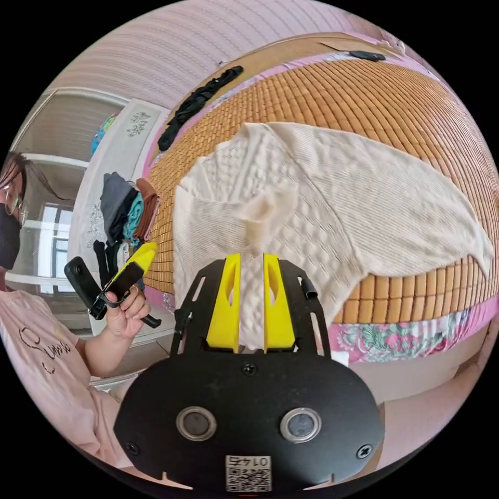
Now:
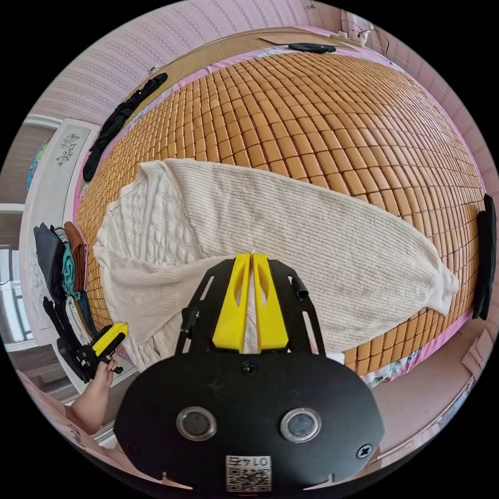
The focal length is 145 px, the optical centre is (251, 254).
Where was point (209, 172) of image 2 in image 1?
[311, 131]
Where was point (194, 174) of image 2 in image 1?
[299, 131]
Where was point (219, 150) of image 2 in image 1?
[315, 121]
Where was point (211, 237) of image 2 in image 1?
[315, 169]
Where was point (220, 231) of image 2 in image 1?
[323, 166]
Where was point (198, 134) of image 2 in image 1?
[295, 109]
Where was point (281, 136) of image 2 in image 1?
[361, 117]
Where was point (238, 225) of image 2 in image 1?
[337, 163]
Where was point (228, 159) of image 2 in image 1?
[324, 126]
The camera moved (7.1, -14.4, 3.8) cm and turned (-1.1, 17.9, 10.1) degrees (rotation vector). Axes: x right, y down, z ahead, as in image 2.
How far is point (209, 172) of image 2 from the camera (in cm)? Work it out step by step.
Same point in image 1: (311, 131)
Lens distortion: too large to triangulate
Estimated depth: about 20.2 cm
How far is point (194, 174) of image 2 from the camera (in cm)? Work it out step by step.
Same point in image 1: (299, 131)
Lens distortion: too large to triangulate
Estimated depth: about 20.4 cm
